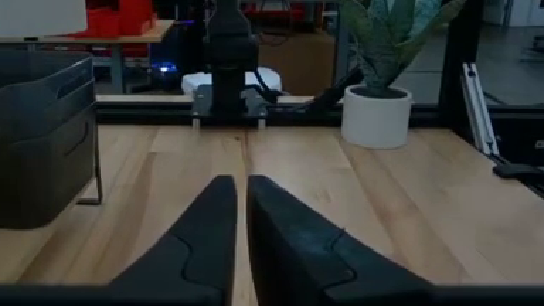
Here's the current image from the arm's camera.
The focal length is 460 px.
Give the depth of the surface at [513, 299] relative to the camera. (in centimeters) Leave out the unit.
4.1
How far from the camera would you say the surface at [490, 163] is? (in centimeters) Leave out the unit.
67.4
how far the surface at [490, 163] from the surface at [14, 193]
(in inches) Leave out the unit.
23.6
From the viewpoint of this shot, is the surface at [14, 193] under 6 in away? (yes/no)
no
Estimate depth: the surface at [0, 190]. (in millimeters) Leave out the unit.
362
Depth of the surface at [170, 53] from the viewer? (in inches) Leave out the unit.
119.3
